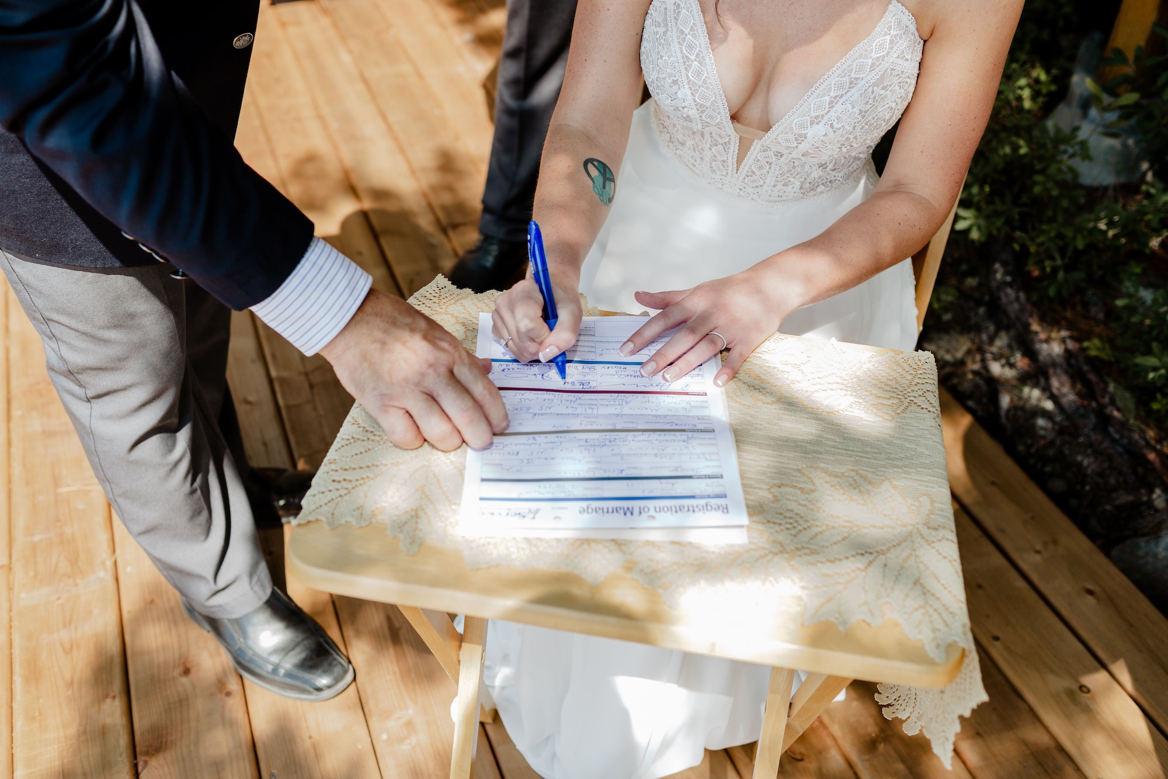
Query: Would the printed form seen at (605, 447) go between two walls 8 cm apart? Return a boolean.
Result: False
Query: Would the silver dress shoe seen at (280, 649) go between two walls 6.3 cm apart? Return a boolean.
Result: False
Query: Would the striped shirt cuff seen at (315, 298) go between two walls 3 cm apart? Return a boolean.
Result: False
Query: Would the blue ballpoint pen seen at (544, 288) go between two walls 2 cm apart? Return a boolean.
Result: True
